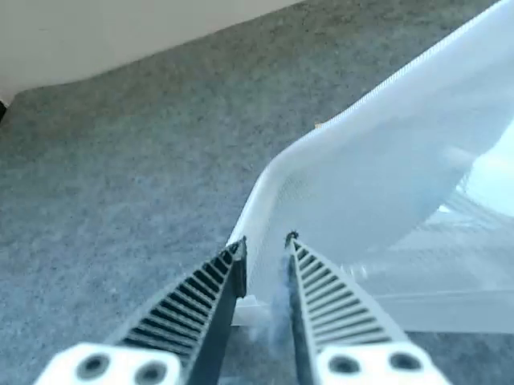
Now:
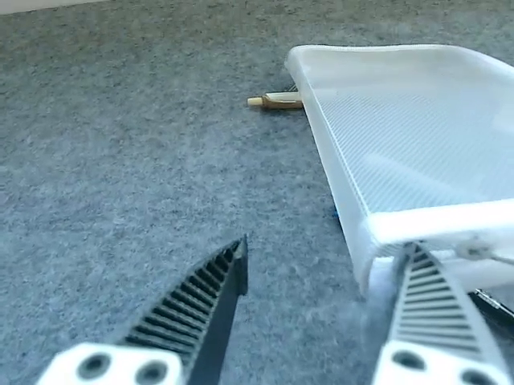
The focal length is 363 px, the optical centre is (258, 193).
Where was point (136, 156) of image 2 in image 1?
[226, 180]
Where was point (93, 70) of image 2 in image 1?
[179, 110]
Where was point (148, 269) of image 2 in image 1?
hidden
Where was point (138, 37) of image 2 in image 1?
[212, 73]
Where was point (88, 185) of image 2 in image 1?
[190, 211]
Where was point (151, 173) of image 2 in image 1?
[241, 193]
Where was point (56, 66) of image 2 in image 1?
[148, 111]
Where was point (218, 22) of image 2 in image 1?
[280, 45]
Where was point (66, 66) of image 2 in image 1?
[156, 111]
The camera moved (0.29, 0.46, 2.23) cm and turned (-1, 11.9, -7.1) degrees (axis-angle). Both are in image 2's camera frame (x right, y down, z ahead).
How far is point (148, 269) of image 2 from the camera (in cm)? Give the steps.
Match in image 1: hidden, so can't triangulate
Estimated depth ≈ 22.1 cm
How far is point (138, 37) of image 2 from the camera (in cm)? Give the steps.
Match in image 1: (212, 73)
Lens distortion: small
With the camera's turn undone = (212, 73) rotated by (1, -11.9, 7.1) degrees = (149, 50)
Disparity in y = 50 − 37 = 13 px
Pixels from centre = 50 − 193 = -143 px
Depth = (focal length × move down − pixels from centre × move ahead) ÷ disparity = (363 × 0.46 − (-143) × 2.23) ÷ 13 = (166.98 − (-318.89)) ÷ 13 = 485.87 ÷ 13 = 37.4 cm
